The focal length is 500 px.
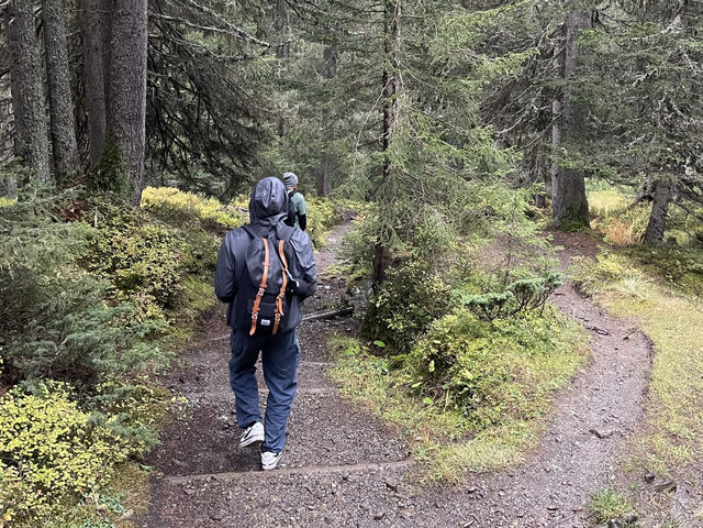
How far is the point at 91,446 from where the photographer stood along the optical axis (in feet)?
11.3

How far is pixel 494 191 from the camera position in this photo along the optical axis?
6.27 metres

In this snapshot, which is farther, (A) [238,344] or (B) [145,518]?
(A) [238,344]

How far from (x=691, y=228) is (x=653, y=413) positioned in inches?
481

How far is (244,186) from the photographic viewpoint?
41.7ft

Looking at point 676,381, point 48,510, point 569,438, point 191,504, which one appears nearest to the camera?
point 48,510

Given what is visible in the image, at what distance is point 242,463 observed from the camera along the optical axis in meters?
4.29

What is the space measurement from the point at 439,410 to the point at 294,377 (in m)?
1.65

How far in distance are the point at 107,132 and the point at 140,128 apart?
1.71 feet

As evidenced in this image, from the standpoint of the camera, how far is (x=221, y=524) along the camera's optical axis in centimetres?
350

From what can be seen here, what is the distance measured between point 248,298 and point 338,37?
16.0 feet

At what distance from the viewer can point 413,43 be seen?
693 cm

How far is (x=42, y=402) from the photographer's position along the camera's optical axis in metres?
3.34

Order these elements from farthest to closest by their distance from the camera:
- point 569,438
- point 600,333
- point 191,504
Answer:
point 600,333 > point 569,438 > point 191,504

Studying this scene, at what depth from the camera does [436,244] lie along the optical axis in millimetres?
6664

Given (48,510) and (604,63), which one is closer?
(48,510)

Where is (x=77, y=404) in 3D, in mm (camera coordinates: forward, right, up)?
(3762, -2066, -1056)

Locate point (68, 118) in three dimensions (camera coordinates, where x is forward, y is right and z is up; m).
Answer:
(9.04, -5.12, 2.64)

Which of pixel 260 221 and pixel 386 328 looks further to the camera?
pixel 386 328

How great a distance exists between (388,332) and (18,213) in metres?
4.69

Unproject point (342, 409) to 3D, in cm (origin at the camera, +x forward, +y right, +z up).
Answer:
(543, -10, -159)

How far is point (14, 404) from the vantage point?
127 inches

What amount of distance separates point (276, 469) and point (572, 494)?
2.37 metres
